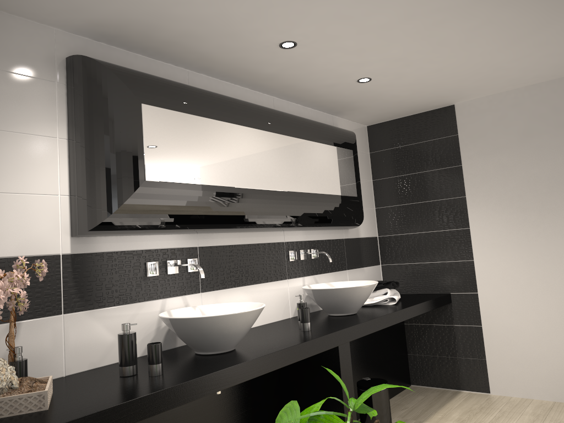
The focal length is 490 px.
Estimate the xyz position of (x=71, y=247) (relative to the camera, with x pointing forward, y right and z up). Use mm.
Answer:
(2347, -1013, -248)

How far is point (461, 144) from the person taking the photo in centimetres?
435

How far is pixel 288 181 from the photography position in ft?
11.0

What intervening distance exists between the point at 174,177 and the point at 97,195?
417 mm

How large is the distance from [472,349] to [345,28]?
3.01 m

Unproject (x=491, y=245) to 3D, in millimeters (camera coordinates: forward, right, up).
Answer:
(4161, 1782, -430)

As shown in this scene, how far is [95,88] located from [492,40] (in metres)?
2.35

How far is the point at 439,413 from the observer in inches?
148

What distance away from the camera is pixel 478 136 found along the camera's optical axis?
426 cm

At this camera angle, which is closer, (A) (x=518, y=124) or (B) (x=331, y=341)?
(B) (x=331, y=341)

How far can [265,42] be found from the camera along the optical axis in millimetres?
2794

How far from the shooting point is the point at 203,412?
2604mm

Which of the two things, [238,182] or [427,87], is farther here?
[427,87]

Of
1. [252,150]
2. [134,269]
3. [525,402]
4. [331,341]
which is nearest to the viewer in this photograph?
[134,269]

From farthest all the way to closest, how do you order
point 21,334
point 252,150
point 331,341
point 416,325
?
point 416,325, point 252,150, point 331,341, point 21,334

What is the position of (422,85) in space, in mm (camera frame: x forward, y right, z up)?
(3794, 1089, 858)

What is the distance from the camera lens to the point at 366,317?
10.8 feet

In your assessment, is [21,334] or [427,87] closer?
[21,334]

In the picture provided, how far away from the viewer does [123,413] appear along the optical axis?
173 cm

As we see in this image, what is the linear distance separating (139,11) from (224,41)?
542mm

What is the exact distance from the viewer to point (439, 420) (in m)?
3.62

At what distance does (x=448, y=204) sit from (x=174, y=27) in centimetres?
294

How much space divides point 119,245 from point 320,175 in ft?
5.41
